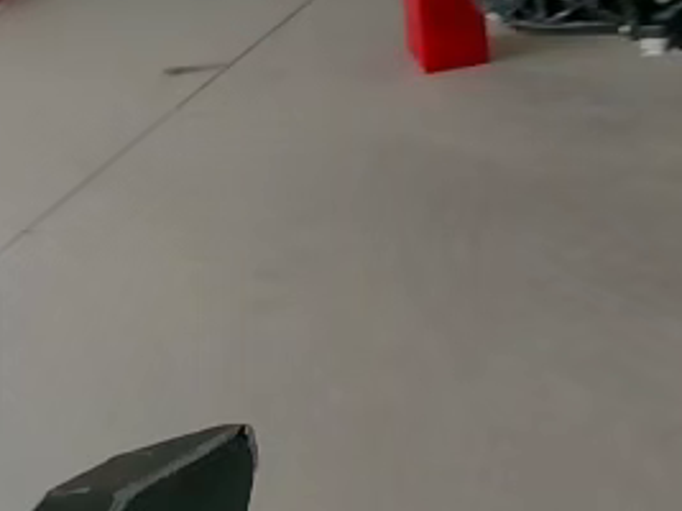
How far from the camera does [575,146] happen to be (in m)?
0.400

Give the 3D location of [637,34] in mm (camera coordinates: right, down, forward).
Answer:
(110, -82, 375)

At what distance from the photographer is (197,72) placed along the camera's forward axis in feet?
1.730

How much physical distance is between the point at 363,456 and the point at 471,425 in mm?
31

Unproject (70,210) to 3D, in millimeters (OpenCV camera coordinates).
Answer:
(-103, -16, 420)

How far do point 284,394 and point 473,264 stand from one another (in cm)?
8.5

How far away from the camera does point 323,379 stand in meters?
0.300

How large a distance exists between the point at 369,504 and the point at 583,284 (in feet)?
0.372

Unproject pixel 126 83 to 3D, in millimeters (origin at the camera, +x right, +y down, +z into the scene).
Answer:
(-101, -82, 528)

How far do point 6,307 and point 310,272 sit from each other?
4.05 inches

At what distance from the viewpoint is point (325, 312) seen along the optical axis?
0.331 metres

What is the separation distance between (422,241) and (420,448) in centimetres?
10.8

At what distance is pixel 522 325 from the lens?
0.308 metres

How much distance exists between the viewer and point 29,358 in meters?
0.332

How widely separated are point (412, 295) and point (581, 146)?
0.113m

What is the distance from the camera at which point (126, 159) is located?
0.452 metres

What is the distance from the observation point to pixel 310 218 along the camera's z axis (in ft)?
1.266

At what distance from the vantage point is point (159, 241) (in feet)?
1.270
